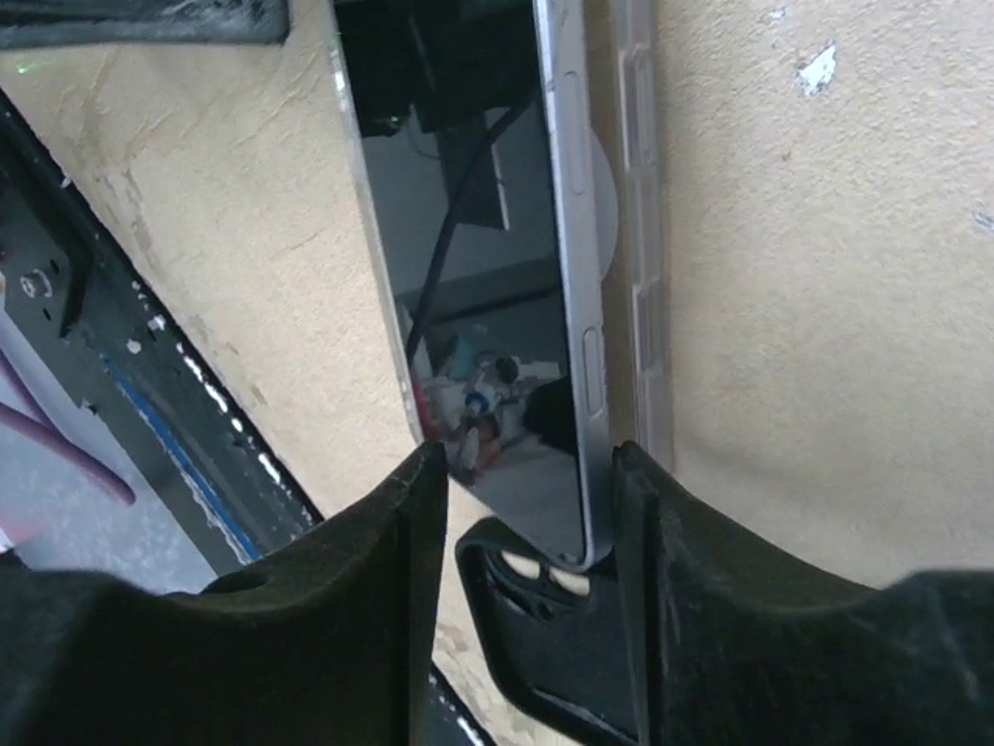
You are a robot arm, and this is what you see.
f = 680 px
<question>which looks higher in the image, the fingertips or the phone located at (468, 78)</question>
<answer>The phone located at (468, 78).</answer>
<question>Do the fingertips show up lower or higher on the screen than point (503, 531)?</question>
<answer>Higher.</answer>
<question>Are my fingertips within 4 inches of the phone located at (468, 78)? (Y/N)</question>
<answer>Y.</answer>
